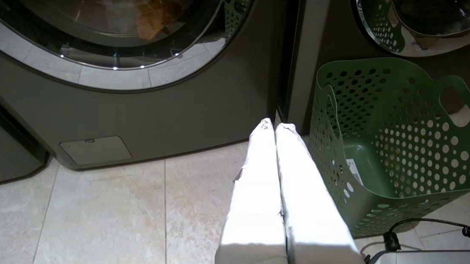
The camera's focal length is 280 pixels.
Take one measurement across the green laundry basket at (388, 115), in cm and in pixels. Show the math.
Actual span ≈ 38.6 cm
Opposite edges: (361, 59), (434, 209)
Apparent span = sqrt((434 - 361)^2 + (209 - 59)^2) = 167 px
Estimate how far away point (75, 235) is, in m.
0.734
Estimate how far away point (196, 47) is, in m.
0.628
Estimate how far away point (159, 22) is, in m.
0.658
